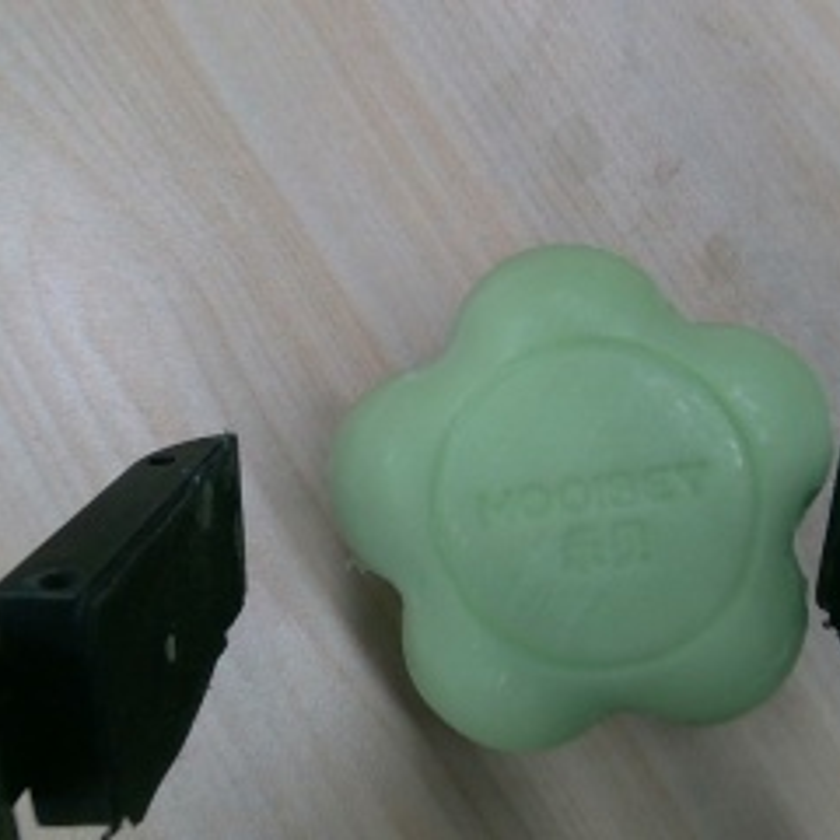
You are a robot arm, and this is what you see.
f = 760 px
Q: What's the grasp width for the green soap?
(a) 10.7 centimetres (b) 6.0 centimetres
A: b
